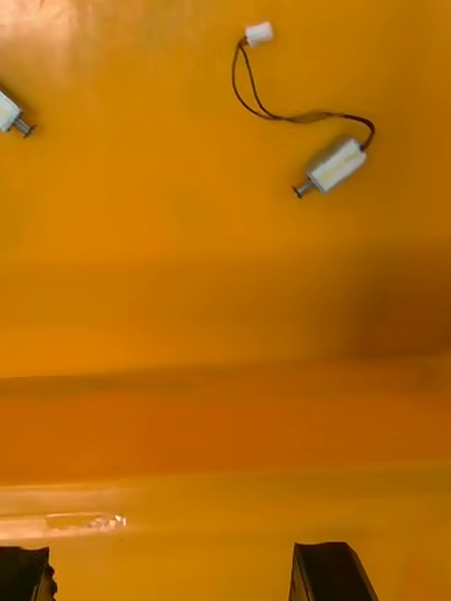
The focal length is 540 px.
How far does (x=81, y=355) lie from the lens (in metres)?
0.238

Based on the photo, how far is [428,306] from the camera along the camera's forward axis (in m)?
0.246

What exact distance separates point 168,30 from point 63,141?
0.055m

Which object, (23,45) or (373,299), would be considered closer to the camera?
(23,45)

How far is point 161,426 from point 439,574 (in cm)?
17.1

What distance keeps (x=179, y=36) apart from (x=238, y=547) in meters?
0.256

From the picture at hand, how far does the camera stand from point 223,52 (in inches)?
7.61

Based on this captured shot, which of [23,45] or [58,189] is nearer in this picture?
[23,45]

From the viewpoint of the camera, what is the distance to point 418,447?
206mm

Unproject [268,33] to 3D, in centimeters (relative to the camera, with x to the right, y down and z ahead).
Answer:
(1.4, -9.1, 18.5)

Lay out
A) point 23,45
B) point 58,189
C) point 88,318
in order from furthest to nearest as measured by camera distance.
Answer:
point 88,318 > point 58,189 > point 23,45

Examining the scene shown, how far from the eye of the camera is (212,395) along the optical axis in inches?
9.26

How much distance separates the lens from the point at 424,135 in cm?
21.4

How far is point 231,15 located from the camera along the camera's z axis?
189mm

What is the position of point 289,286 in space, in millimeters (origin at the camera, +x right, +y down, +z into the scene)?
(27, -6, 235)

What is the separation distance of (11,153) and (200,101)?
0.074 meters

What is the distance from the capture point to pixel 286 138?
0.209 m

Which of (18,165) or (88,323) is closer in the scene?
(18,165)

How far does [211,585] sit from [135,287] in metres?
0.192

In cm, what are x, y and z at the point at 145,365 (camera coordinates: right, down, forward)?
(-3.7, 3.0, 24.4)

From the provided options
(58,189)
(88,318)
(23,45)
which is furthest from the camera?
(88,318)

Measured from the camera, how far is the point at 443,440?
0.686 feet

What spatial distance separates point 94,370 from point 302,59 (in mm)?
154
